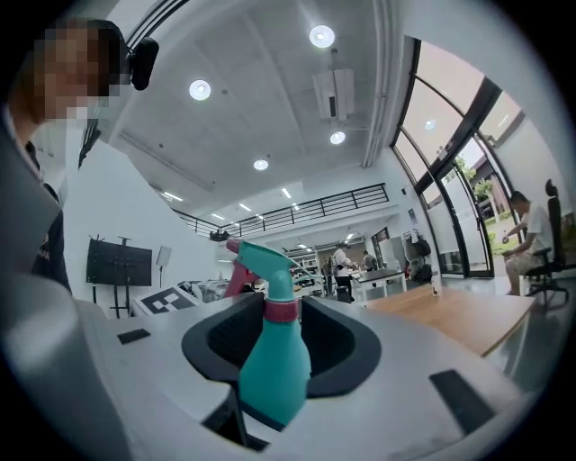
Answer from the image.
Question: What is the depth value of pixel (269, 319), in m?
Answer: ~0.092 metres.

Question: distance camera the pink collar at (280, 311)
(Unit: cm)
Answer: ~9.2 centimetres.

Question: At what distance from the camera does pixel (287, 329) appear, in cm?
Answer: ~9.0 centimetres.

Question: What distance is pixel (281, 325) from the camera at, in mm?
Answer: ~90 millimetres.

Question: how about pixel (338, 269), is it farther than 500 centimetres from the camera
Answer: No.

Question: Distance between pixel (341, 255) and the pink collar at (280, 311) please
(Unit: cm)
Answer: ~286.7 centimetres.

